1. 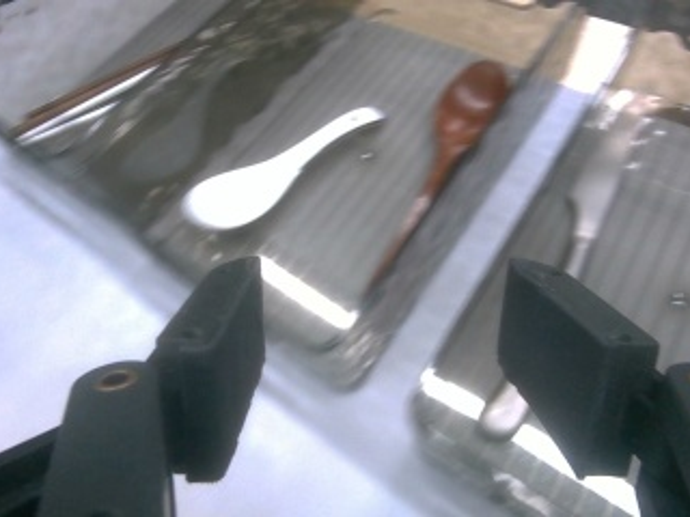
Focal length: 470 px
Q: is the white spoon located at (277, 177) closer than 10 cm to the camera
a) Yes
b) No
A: b) No
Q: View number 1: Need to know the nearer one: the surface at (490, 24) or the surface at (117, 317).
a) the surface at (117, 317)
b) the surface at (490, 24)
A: a) the surface at (117, 317)
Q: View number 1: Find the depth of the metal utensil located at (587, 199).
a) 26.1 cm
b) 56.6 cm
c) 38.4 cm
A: a) 26.1 cm
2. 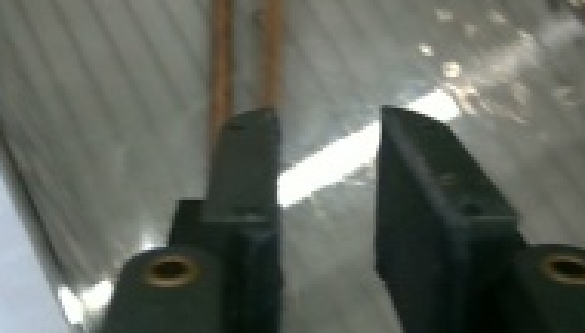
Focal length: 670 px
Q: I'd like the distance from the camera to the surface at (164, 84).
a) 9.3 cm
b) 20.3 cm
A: b) 20.3 cm
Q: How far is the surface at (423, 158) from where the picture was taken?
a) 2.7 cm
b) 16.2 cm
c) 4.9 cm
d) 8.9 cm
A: d) 8.9 cm
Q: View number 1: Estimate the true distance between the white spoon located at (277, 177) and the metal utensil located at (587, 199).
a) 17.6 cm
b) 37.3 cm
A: a) 17.6 cm
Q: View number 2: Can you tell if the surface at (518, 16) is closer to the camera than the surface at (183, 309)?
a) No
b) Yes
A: a) No
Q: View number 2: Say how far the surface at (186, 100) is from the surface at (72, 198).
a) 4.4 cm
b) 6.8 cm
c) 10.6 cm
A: a) 4.4 cm
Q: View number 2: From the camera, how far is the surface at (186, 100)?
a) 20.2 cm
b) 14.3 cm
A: a) 20.2 cm
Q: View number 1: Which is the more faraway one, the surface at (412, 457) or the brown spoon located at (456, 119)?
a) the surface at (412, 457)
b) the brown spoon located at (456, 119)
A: b) the brown spoon located at (456, 119)
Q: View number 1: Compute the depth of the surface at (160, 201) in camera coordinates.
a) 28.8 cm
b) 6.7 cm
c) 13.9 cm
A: a) 28.8 cm
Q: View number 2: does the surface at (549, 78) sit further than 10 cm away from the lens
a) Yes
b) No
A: a) Yes
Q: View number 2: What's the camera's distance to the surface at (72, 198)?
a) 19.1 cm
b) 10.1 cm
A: a) 19.1 cm
